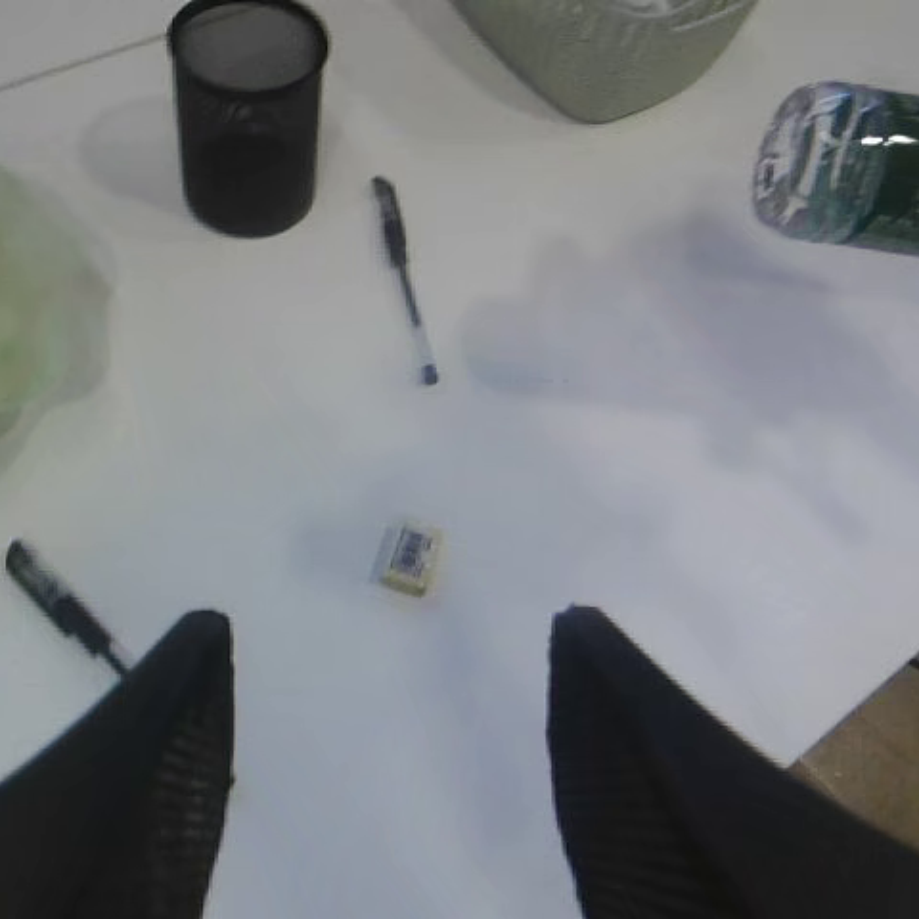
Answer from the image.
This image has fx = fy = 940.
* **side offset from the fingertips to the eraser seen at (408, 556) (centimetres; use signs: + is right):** +1.1
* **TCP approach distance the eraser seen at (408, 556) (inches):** 11.7
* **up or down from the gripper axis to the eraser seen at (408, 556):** down
